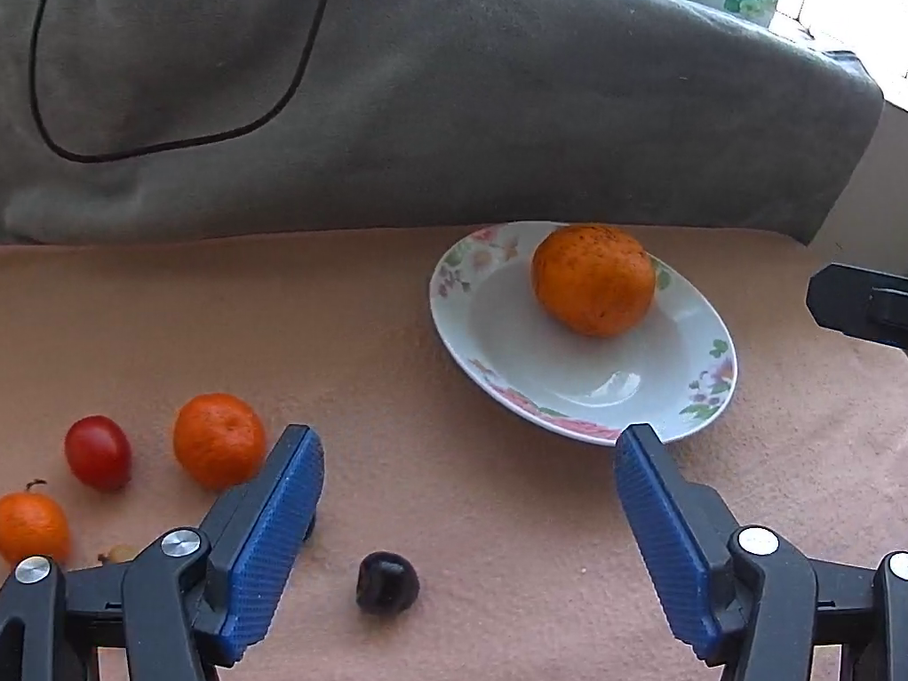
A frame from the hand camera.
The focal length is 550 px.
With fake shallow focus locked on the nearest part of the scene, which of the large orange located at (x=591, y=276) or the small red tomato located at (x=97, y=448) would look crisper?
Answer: the small red tomato
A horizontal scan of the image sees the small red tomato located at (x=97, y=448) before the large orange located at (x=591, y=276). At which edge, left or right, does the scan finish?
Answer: right
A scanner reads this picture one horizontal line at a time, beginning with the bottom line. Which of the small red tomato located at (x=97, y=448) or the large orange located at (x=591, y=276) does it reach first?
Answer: the small red tomato
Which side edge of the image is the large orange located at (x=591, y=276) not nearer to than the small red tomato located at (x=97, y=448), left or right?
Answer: left
